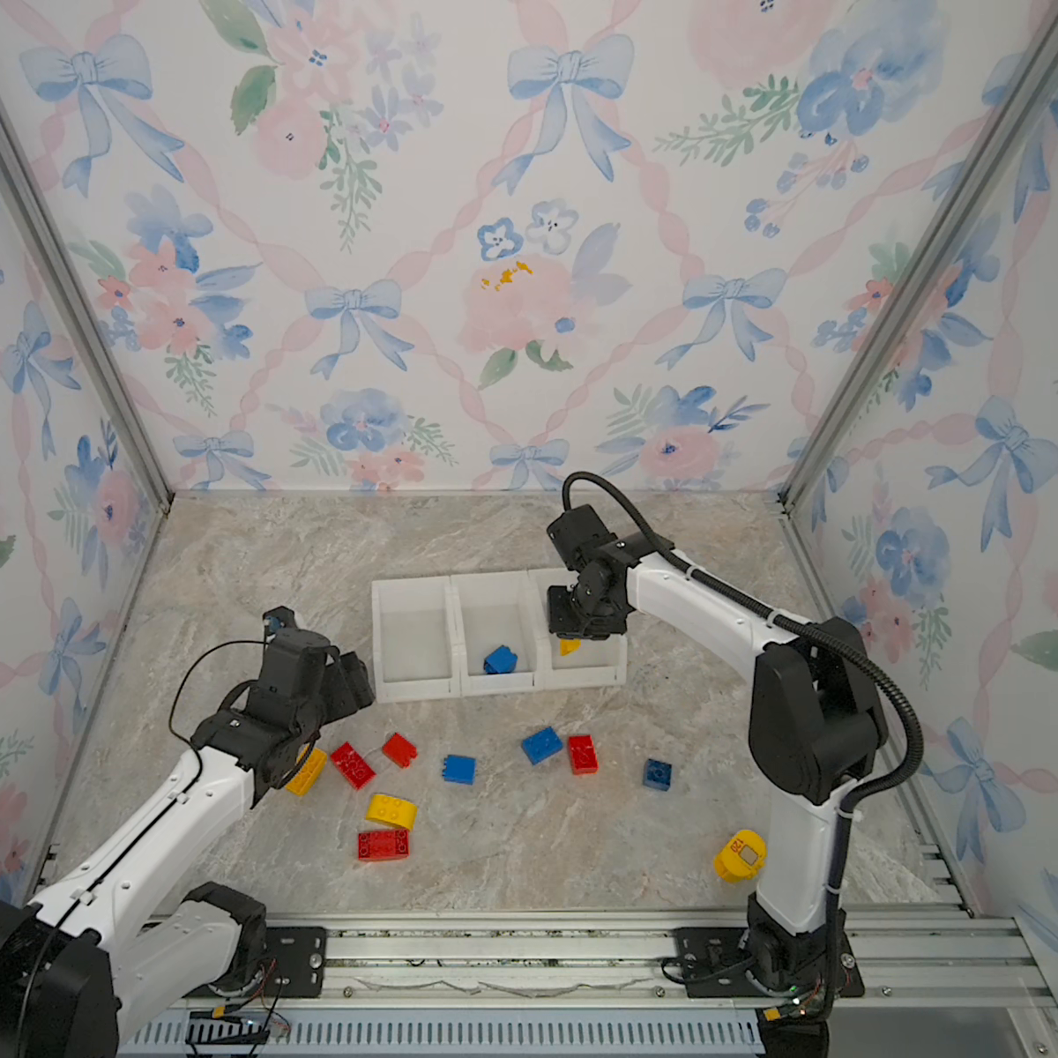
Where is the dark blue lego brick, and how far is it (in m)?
(658, 775), 0.882 m
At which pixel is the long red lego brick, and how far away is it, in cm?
(354, 767), 88.9 cm
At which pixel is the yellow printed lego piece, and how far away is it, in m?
(741, 860), 0.801 m
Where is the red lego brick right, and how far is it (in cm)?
(581, 748), 91.1 cm
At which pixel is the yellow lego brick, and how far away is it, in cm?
(402, 812), 85.3 cm
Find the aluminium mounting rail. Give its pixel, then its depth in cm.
(389, 991), 74.1 cm
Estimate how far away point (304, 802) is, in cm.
87.4
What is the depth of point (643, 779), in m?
0.893
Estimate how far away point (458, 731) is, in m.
0.938
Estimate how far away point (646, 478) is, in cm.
125.7
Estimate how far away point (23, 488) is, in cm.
85.5
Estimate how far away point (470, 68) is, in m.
0.769
